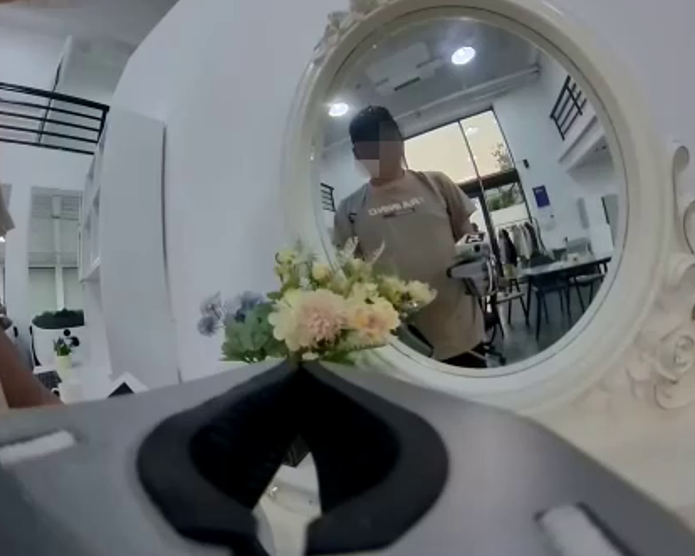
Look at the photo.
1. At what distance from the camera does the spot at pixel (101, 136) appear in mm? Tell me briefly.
Around 737 mm.
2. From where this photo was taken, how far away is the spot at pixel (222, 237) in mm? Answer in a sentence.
I'd estimate 604 mm.
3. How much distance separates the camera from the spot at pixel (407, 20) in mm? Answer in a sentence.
I'd say 321 mm.
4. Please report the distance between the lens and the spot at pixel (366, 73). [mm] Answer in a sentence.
I'd say 384 mm.
